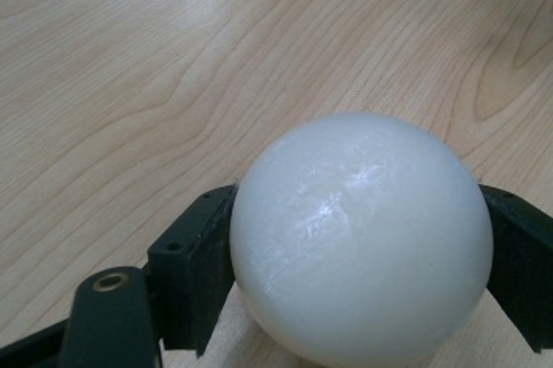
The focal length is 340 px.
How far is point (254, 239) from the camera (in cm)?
7.4
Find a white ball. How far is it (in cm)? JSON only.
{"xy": [362, 228], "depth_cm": 6.9}
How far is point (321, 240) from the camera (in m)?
0.07
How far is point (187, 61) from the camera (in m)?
0.16
